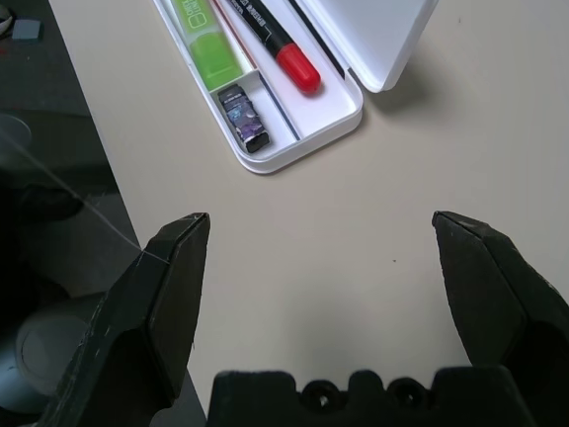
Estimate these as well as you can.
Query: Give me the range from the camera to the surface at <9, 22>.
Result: It's about 1195mm away.
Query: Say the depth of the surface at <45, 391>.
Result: It's about 320mm away.
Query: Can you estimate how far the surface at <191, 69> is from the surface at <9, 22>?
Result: Close to 1316mm.
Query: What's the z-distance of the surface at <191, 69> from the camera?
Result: Approximately 262mm.
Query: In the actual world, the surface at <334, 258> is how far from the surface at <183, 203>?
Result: I get 97mm.
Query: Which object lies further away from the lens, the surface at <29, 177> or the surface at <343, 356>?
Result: The farther one is the surface at <29, 177>.
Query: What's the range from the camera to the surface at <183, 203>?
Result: That's 240mm.
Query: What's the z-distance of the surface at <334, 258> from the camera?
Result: 221mm.
